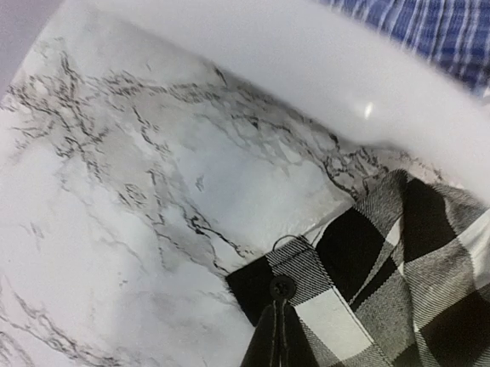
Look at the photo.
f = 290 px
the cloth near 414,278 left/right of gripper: right
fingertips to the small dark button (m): 0.032
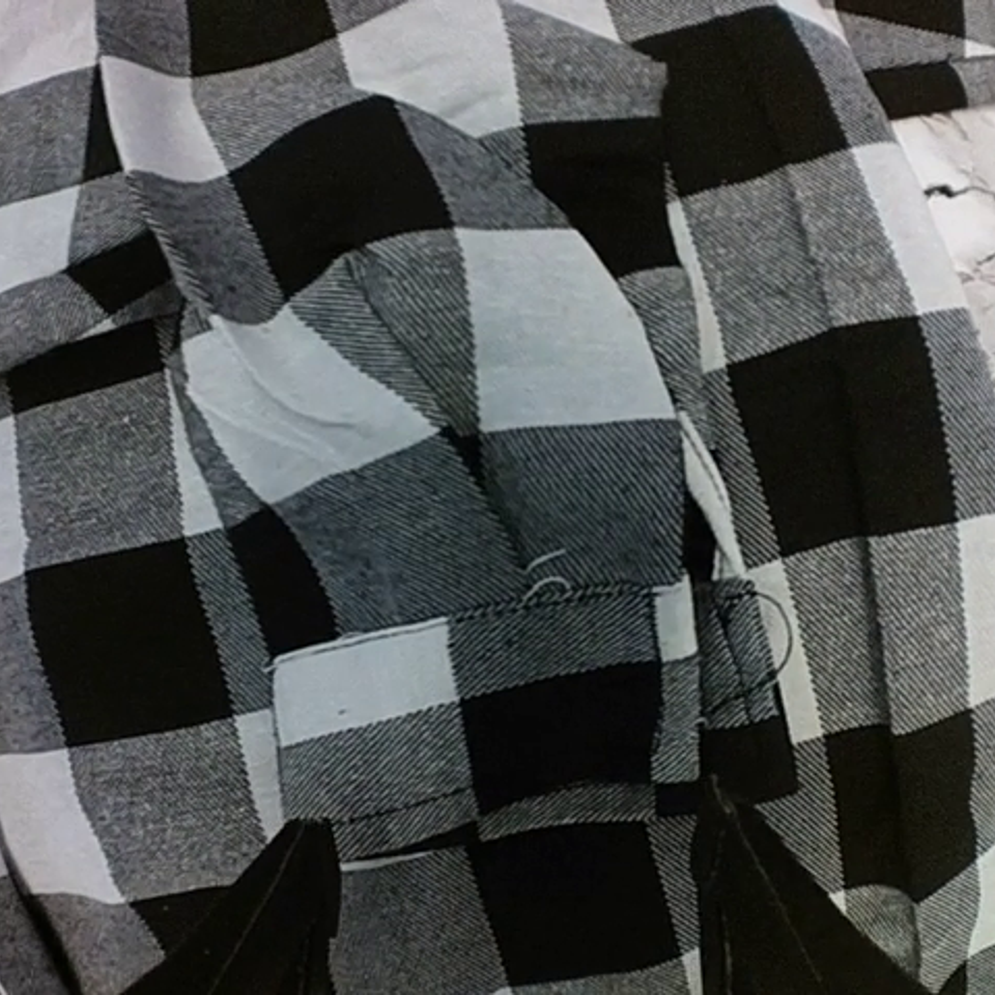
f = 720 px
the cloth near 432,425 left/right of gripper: left
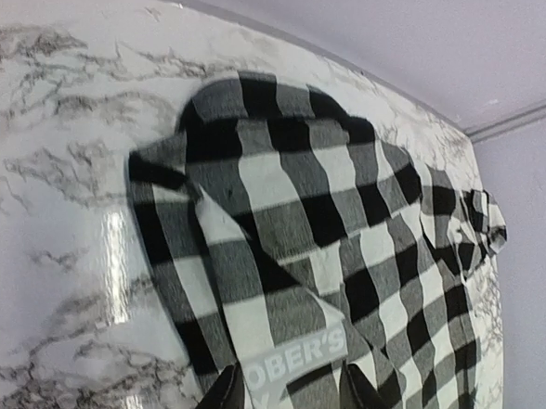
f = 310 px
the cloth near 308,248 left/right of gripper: right
